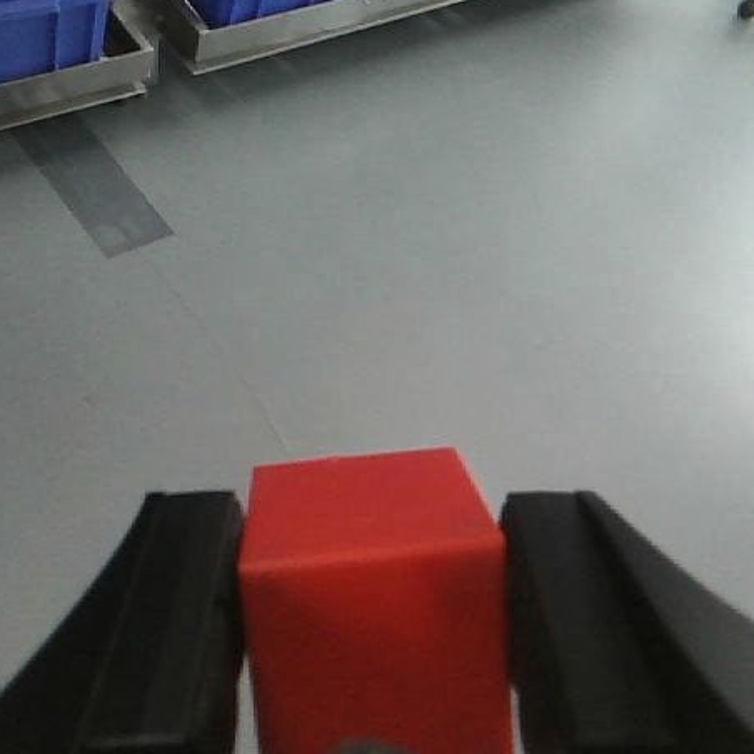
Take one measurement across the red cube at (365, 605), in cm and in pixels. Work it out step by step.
Real span ≈ 3.5 cm
Edges: (242, 612), (505, 599)
Span in the image = √((505 - 242)² + (612 - 599)²) = 263 px
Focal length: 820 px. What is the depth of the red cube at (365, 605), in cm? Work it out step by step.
Depth = focal length · real span / span in the image = 820 · 3.5 / 263 = 10.9 cm
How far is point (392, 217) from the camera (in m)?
1.686
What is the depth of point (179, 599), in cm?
9.8
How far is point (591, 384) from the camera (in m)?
1.498
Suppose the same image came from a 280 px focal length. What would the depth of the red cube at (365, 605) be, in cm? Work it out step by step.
Depth = focal length · real span / span in the image = 280 · 3.5 / 263 = 3.7 cm
